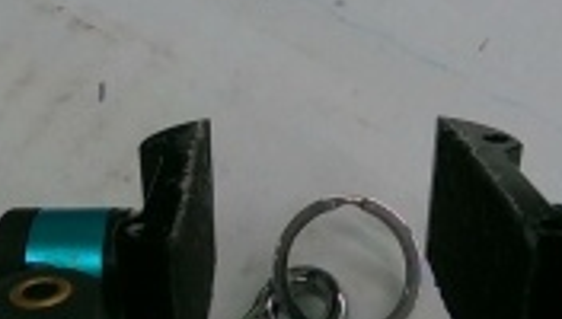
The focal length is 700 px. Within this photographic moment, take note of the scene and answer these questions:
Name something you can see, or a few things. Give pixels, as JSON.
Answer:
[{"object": "key ring", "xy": [413, 269]}]

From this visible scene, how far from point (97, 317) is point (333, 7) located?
131 mm

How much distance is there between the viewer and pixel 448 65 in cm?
17.5

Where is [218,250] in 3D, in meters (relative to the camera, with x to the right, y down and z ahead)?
(-0.013, 0.019, 0.144)

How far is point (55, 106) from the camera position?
0.537ft

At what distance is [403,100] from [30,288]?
0.113 meters

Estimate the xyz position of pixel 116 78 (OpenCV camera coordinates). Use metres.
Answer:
(-0.040, -0.019, 0.169)

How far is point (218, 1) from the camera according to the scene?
0.184m

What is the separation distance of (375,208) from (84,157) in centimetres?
6.6

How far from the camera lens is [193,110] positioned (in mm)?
164

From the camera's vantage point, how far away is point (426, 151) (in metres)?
0.161

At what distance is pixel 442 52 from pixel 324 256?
0.214 feet

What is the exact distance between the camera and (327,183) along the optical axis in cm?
15.5

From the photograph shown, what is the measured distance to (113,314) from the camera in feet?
0.271

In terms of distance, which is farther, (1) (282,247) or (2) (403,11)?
(2) (403,11)

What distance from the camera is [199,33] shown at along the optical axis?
17.8 cm

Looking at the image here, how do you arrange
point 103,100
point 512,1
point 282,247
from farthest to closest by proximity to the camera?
point 512,1 > point 103,100 > point 282,247
